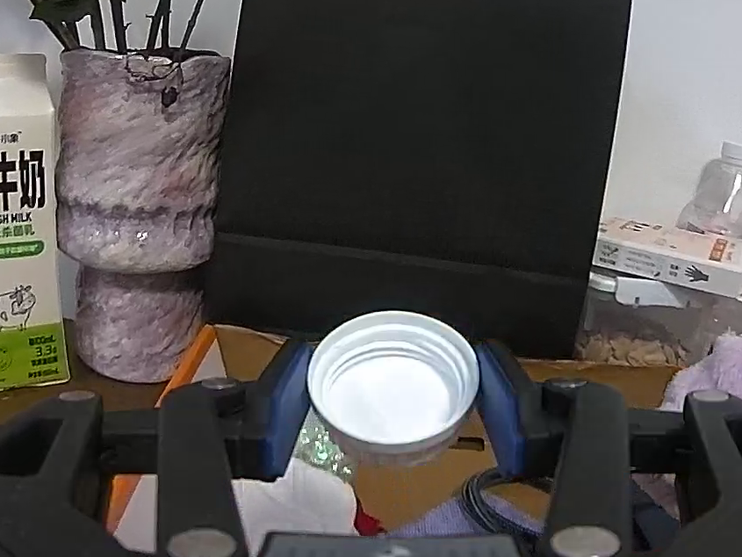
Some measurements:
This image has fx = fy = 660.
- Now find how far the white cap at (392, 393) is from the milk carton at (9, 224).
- about 35.4 cm
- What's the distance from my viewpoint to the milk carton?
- about 38.3 cm
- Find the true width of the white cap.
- about 3.7 cm
